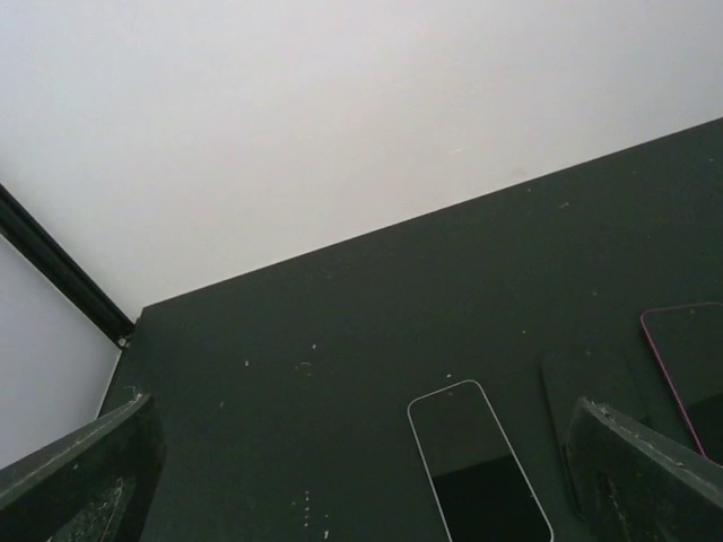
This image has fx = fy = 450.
**Question:** Next target the phone located at 486,497: what gripper-frame move gets the fingertips there?
A. right 92 mm / up 228 mm / forward 160 mm B. left 92 mm / down 228 mm / forward 160 mm C. right 92 mm / down 228 mm / forward 160 mm D. left 92 mm / up 228 mm / forward 160 mm
**Answer:** C.

